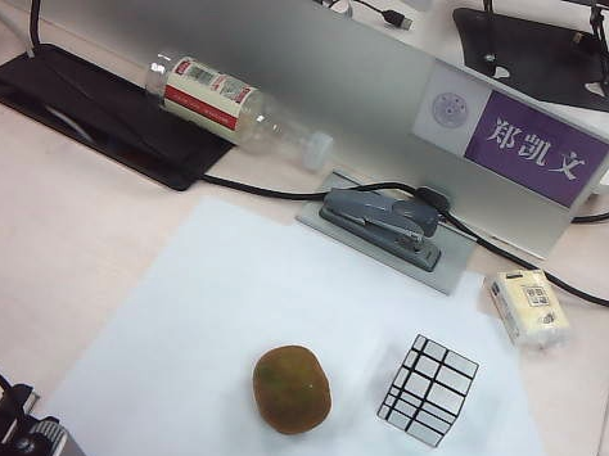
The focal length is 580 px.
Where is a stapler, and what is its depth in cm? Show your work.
Pixel: (398, 225)
Endpoints: (334, 189), (428, 238)
Size in pixels = √((428 − 334)² + (238 − 189)²) = 106 px
Physical size ≈ 11.2 cm
Distance from the camera = focal length × physical size ÷ size in pixels = 580 × 11.2 ÷ 106 = 61.3 cm
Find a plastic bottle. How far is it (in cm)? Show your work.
Pixel: (193, 90)
Endpoints: (150, 68), (326, 157)
Size in pixels = √((326 − 150)² + (157 − 68)²) = 197 px
Physical size ≈ 20.7 cm
Distance from the camera = focal length × physical size ÷ size in pixels = 580 × 20.7 ÷ 197 = 60.9 cm
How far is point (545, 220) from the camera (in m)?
0.619
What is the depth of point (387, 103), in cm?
59.9
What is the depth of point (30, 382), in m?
0.459
